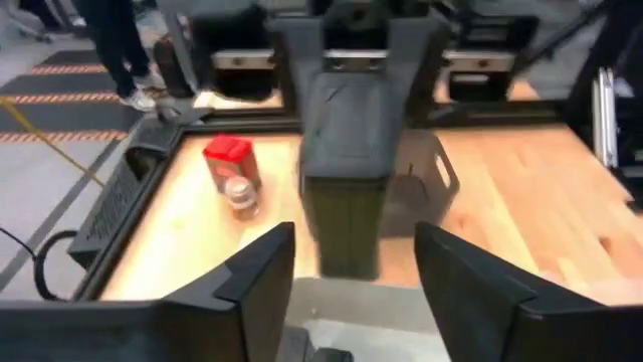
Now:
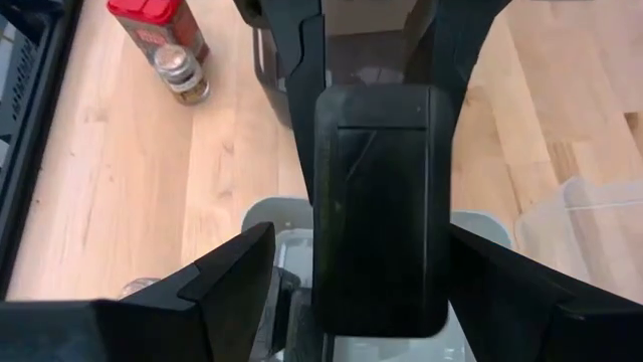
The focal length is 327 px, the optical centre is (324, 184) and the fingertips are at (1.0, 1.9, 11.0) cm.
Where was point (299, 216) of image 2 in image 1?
[321, 303]
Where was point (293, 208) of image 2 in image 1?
[317, 293]
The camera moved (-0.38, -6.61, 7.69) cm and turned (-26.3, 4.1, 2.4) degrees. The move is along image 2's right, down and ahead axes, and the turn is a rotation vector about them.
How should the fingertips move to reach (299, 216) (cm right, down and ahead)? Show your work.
Same point in image 1: (321, 303)
Lens distortion: small
With the camera's turn undone = (321, 303) rotated by (26.3, -4.1, -2.4) degrees = (300, 148)
Parallax in y = 148 - 216 = -68 px
Pixels from centre = 148 - 184 = -36 px
Depth = (focal length × move down - pixels from centre × move ahead) / parallax = (327 × (-6.61) - (-36) × 7.69) / (-68) = (-2161.47 - (-276.84)) / (-68) = -1884.63 / (-68) = 27.7 cm
Right of the camera = (x - centre x) × depth / focal length = (299 - 324) × 27.7 / 327 = -2.1 cm
Down from the camera = (y - centre y) × depth / focal length = (216 - 184) × 27.7 / 327 = 2.7 cm
Offset = (right, down, depth) - fingertips = (-2.1, 2.7, 27.7) - (1.0, 1.9, 11.0) = (-3.1, 0.8, 16.7) cm
Between the fingers? no
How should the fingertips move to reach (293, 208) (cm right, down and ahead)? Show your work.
Same point in image 1: (317, 293)
Lens distortion: small
With the camera's turn undone = (317, 293) rotated by (26.3, -4.1, -2.4) degrees = (295, 140)
Parallax in y = 140 - 208 = -68 px
Pixels from centre = 140 - 184 = -44 px
Depth = (focal length × move down - pixels from centre × move ahead) / parallax = (327 × (-6.61) - (-44) × 7.69) / (-68) = (-2161.47 - (-338.36)) / (-68) = -1823.11 / (-68) = 26.8 cm
Right of the camera = (x - centre x) × depth / focal length = (293 - 324) × 26.8 / 327 = -2.5 cm
Down from the camera = (y - centre y) × depth / focal length = (208 - 184) × 26.8 / 327 = 2.0 cm
Offset = (right, down, depth) - fingertips = (-2.5, 2.0, 26.8) - (1.0, 1.9, 11.0) = (-3.5, 0.1, 15.8) cm
Between the fingers? no
